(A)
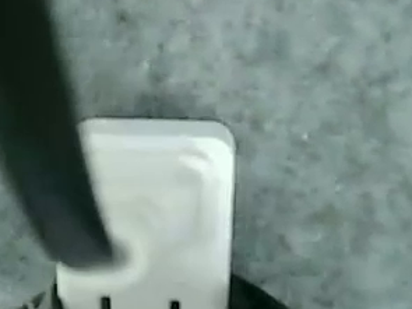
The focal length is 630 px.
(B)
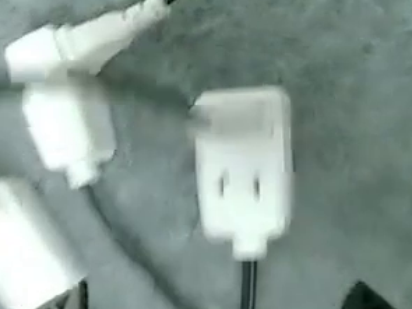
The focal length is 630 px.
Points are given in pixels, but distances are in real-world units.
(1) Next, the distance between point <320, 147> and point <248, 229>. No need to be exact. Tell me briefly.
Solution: Approximately 3 centimetres.
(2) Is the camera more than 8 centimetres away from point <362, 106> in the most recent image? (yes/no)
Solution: Yes.
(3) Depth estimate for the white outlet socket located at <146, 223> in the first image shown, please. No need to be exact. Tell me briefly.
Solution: About 11 centimetres from the camera.
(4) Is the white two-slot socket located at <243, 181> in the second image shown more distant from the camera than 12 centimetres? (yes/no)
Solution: Yes.
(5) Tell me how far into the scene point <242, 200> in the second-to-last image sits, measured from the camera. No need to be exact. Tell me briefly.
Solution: The depth is 12 centimetres.
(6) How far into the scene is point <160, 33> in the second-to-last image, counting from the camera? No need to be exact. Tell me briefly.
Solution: Somewhere near 11 centimetres.
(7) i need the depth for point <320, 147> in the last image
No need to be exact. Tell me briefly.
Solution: 20 centimetres, roughly.
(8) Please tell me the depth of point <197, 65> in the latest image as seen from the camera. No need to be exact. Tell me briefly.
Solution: Close to 21 centimetres.
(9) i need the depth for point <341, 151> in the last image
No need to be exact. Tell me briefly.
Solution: Looks like 20 centimetres.
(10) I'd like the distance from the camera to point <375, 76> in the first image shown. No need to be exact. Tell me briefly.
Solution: Close to 11 centimetres.
